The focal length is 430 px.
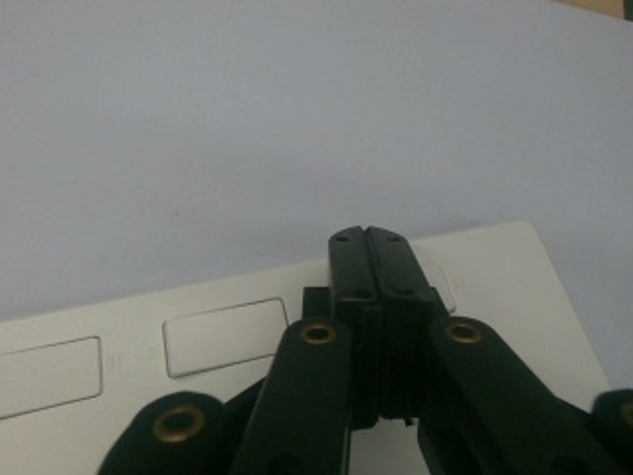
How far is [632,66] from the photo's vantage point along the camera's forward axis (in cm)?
19.8

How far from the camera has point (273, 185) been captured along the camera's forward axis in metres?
0.153

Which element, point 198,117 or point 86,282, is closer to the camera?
point 86,282

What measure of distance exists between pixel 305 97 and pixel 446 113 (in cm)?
5.7

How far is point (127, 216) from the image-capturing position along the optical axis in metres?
0.142

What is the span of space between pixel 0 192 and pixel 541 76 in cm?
21.7

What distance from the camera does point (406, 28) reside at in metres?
0.194

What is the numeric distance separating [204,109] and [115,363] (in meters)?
0.101

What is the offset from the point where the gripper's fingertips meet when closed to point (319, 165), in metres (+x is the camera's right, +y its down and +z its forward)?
(-0.008, -0.033, 0.046)

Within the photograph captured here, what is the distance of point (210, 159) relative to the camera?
154 mm

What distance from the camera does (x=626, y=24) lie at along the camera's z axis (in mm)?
211

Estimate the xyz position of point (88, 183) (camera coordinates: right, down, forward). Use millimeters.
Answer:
(-78, -19, 145)

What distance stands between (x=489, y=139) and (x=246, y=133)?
0.096 m

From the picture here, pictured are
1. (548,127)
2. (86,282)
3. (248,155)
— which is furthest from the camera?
(548,127)

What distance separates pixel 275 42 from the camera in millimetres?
182

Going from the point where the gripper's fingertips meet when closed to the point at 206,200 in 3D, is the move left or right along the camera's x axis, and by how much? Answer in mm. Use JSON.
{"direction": "left", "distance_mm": 46}

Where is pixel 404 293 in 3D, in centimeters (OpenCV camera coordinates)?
(1.6, 1.0, 7.7)

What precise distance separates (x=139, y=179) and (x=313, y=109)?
0.230ft

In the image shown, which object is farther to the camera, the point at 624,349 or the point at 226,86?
the point at 226,86

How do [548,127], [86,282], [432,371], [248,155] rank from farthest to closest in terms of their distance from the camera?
[548,127] → [248,155] → [86,282] → [432,371]

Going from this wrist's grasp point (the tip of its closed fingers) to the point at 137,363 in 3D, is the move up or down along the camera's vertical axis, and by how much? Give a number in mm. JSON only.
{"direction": "down", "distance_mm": 23}

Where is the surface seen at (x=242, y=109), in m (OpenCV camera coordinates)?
(-0.029, -0.049, 0.165)

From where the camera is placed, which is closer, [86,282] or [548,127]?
[86,282]

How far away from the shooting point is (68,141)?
0.151m

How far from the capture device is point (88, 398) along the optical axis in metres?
0.096

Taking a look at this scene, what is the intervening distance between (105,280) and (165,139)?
0.055 m

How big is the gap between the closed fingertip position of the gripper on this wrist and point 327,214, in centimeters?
4.1
